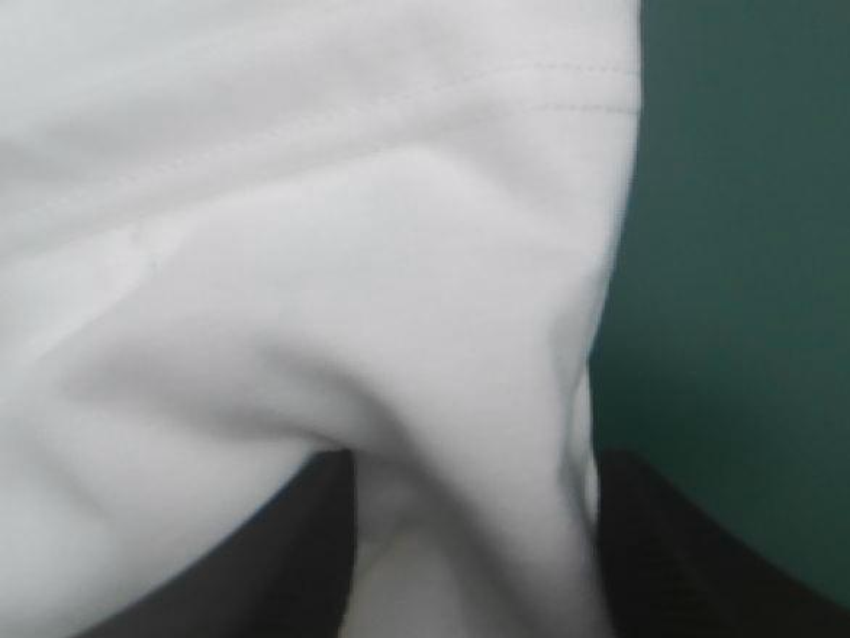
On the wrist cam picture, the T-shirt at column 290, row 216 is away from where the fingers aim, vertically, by 4.4 cm up.
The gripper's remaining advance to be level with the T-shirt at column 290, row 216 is 2.3 cm.
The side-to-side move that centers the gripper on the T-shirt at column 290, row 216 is 3.2 cm to the left.
